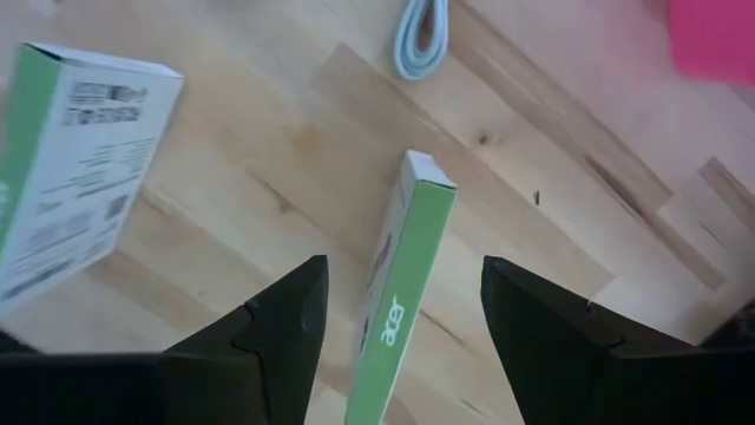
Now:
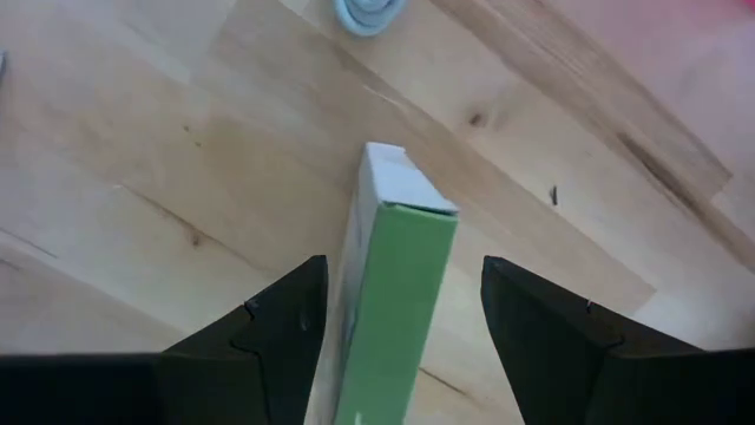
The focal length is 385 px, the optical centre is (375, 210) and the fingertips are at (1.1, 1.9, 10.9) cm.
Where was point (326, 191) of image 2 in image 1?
[375, 183]
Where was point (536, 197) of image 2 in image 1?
[524, 198]
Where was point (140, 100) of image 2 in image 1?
[262, 113]
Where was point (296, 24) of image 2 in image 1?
[368, 70]
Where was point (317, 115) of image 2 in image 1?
[376, 129]
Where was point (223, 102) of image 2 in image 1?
[315, 118]
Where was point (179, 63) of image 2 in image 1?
[289, 89]
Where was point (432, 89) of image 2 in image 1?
[454, 117]
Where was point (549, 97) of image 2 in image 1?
[535, 127]
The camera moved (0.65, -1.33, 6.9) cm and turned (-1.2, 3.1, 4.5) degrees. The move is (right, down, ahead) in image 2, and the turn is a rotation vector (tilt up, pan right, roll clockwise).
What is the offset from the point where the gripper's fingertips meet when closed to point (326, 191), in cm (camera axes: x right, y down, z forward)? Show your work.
In image 1: (375, 183)
Lens distortion: small
Corrected for the turn = (375, 183) rotated by (1.2, -3.1, -4.5) degrees = (352, 176)
Shift in x = 352 − 326 = 26 px
Pixels from centre = 352 − 375 = -23 px
Depth = (focal length × move right − pixels from centre × move ahead) ÷ shift = (385 × 0.65 − (-23) × 6.9) ÷ 26 = (250.25 − (-158.7)) ÷ 26 = 408.95 ÷ 26 = 15.7 cm
Right of the camera = (x − centre x) × depth ÷ focal length = (326 − 375) × 15.7 ÷ 385 = -2.0 cm
Down from the camera = (y − centre y) × depth ÷ focal length = (191 − 210) × 15.7 ÷ 385 = -0.8 cm
From the fingertips = (right, down, depth) − fingertips = (-2.0, -0.8, 15.7) − (1.1, 1.9, 10.9) = (-3.1, -2.7, 4.8) cm
Between the fingers? no
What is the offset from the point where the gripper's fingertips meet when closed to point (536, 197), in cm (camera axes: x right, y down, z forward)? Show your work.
In image 1: (524, 198)
Lens distortion: small
Corrected for the turn = (524, 198) rotated by (1.2, -3.1, -4.5) degrees = (499, 180)
Shift in x = 499 − 536 = -37 px
Pixels from centre = 499 − 375 = 124 px
Depth = (focal length × move right − pixels from centre × move ahead) ÷ shift = (385 × 0.65 − 124 × 6.9) ÷ (-37) = (250.25 − 855.6) ÷ (-37) = -605.35 ÷ (-37) = 16.4 cm
Right of the camera = (x − centre x) × depth ÷ focal length = (536 − 375) × 16.4 ÷ 385 = 6.9 cm
Down from the camera = (y − centre y) × depth ÷ focal length = (197 − 210) × 16.4 ÷ 385 = -0.6 cm
From the fingertips = (right, down, depth) − fingertips = (6.9, -0.6, 16.4) − (1.1, 1.9, 10.9) = (5.8, -2.5, 5.5) cm
Between the fingers? no
